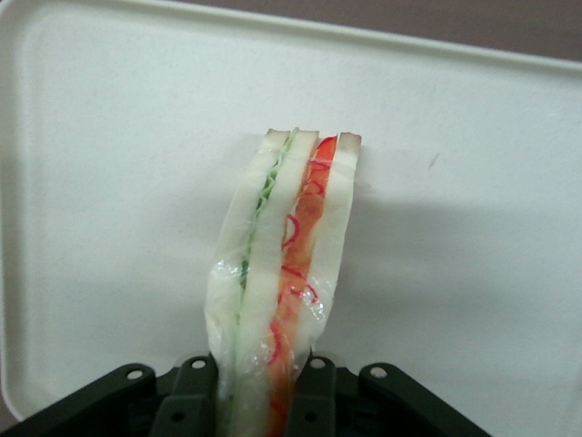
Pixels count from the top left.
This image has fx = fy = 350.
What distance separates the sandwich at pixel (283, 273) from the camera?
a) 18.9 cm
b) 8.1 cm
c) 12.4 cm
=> c
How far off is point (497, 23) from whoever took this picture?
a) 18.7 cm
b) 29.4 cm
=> a
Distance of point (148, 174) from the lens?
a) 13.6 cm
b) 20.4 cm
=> b
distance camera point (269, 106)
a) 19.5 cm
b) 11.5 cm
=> a
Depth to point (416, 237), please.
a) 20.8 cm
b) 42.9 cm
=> a
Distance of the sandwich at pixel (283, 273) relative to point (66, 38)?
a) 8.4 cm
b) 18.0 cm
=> b
